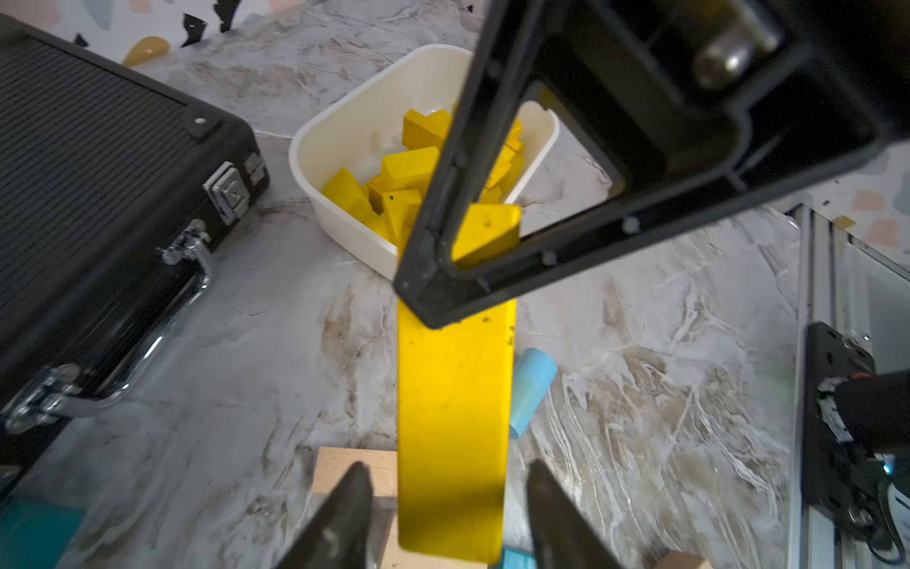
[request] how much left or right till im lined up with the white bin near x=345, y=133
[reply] Should be 9.1 centimeters to the left.
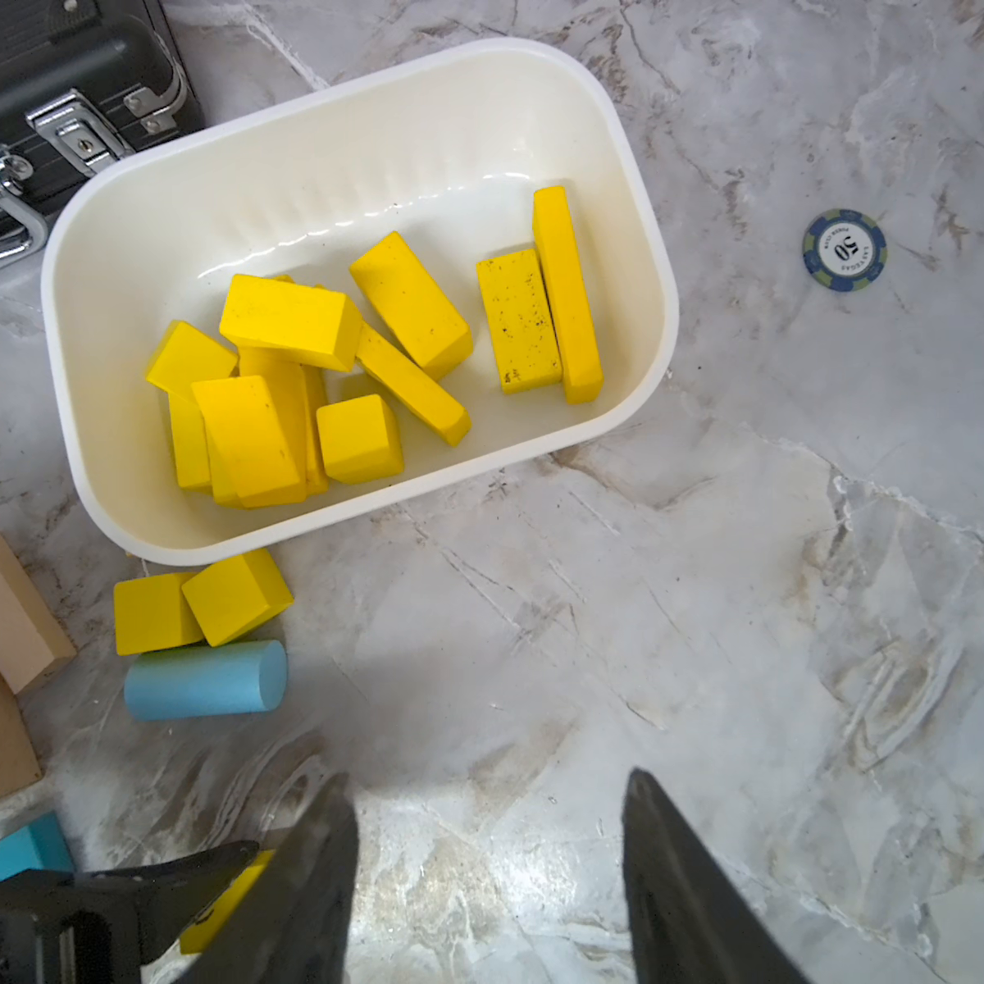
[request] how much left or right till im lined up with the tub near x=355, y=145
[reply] Should be 6.4 centimeters to the left.
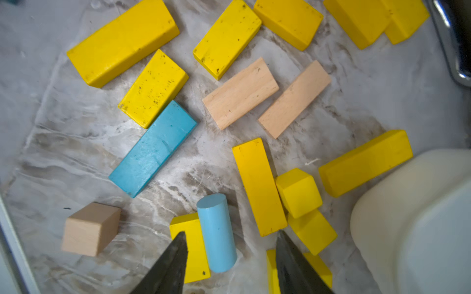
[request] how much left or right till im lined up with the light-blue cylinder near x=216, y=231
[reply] Should be 1.5 centimeters to the left.
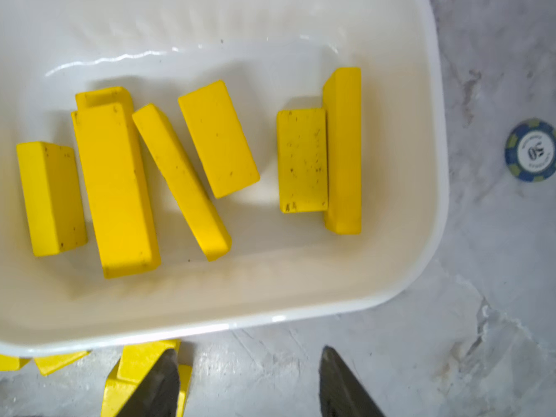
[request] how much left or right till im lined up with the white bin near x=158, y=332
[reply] Should be 4.2 centimeters to the left.
